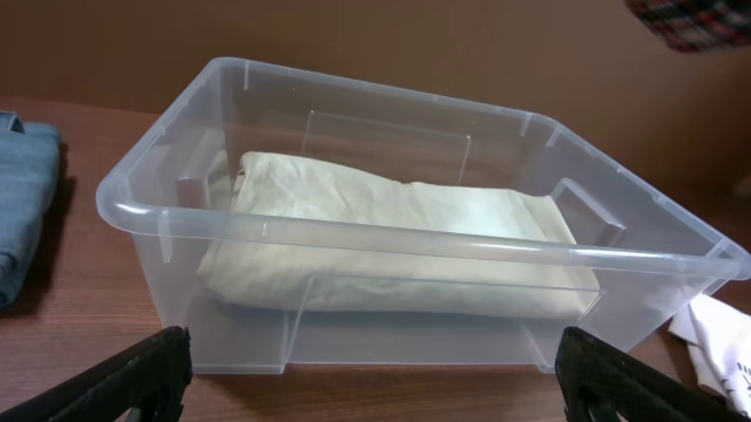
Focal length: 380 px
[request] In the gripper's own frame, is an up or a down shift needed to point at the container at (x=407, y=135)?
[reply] Go down.
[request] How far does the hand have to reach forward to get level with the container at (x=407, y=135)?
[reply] 13.8 inches ahead.
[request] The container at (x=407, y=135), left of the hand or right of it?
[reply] Confirmed: right.
